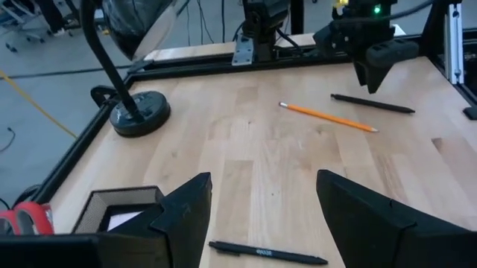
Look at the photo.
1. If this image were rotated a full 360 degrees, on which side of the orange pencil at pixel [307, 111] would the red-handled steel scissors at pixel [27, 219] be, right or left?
left
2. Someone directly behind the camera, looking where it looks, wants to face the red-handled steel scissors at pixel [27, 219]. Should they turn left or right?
left
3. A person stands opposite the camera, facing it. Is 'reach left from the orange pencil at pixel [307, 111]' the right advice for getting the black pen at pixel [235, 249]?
no
